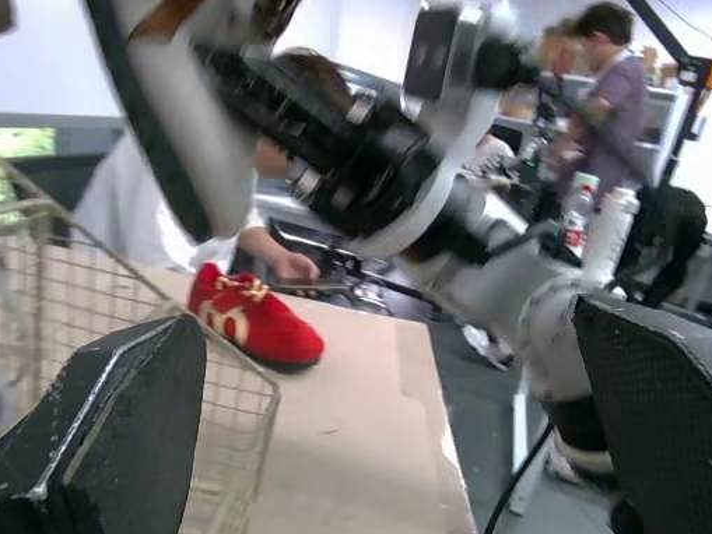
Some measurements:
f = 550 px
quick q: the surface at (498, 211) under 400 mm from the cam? Yes
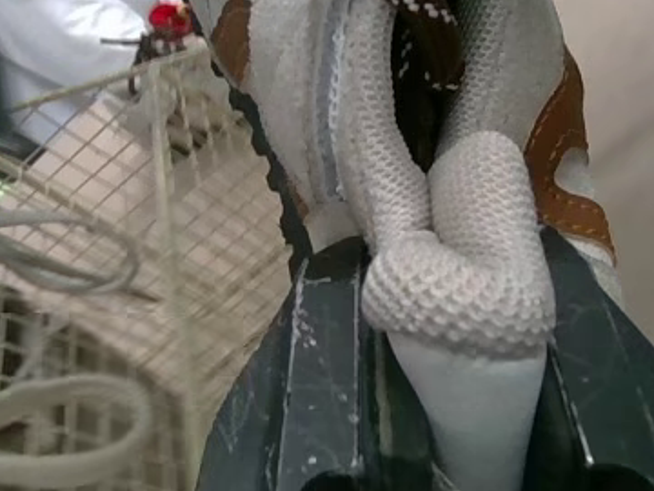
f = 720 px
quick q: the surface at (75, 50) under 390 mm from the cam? No
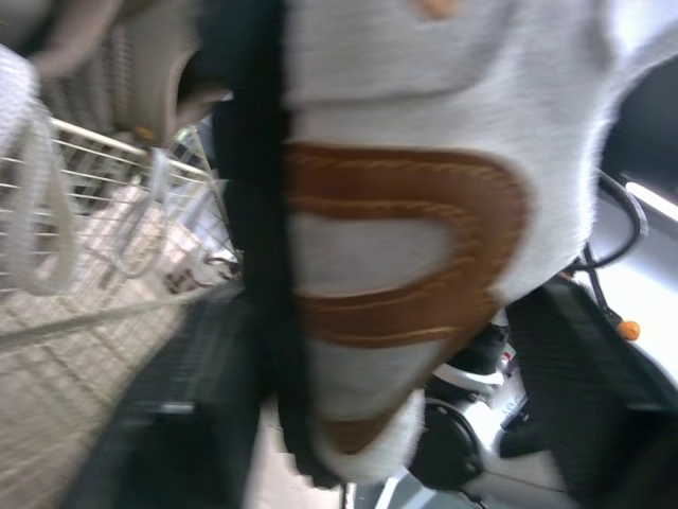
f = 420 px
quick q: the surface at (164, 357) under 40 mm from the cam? No
